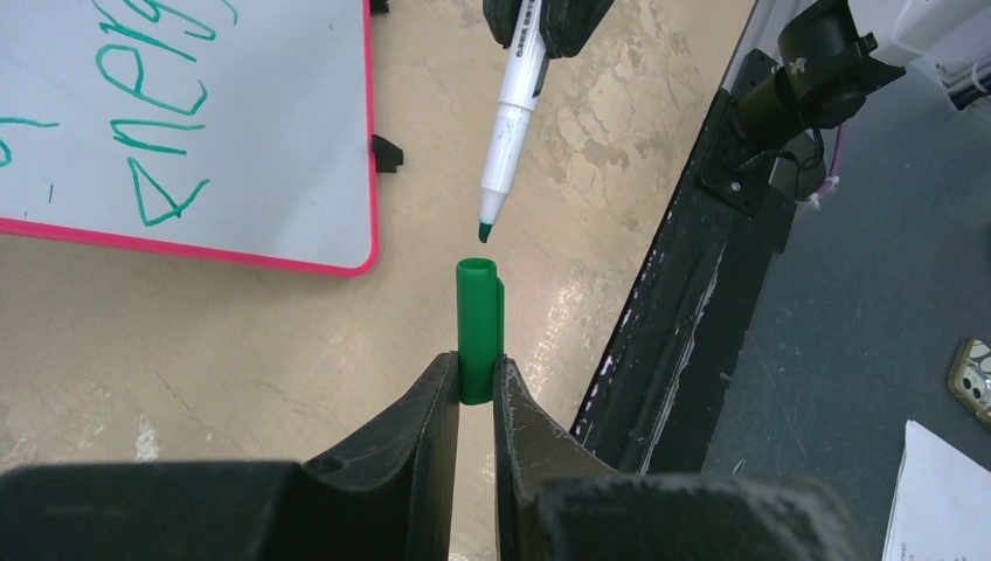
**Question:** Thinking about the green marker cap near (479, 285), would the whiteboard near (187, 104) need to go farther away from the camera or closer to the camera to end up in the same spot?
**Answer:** closer

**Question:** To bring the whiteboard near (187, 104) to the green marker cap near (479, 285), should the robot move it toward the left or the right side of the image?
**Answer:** right

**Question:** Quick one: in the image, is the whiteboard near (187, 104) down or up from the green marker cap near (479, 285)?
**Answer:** up

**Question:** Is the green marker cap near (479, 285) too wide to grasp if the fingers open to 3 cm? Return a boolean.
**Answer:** False

